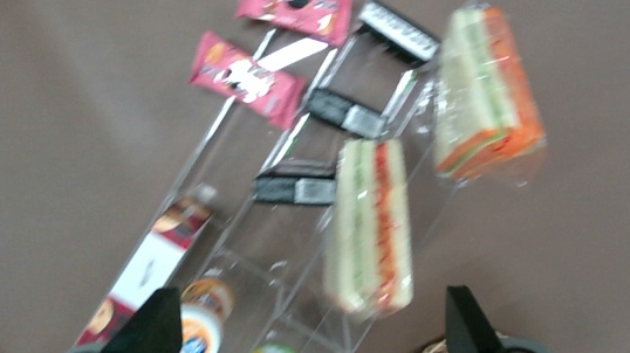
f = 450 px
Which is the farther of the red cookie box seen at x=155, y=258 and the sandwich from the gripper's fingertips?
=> the red cookie box
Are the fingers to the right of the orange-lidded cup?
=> yes
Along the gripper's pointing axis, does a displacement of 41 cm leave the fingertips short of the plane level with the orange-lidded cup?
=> no
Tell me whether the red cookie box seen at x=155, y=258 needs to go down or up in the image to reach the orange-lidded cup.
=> down
